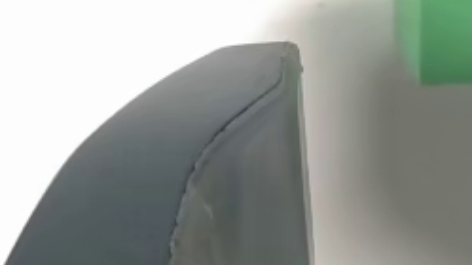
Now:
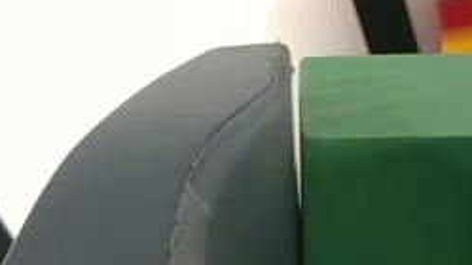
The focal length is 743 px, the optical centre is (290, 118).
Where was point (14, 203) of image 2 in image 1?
out of view
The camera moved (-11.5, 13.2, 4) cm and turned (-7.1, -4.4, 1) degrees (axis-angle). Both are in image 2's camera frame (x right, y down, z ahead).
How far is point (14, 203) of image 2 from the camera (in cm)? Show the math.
Same point in image 1: out of view, so can't triangulate
Depth ≈ 31.0 cm
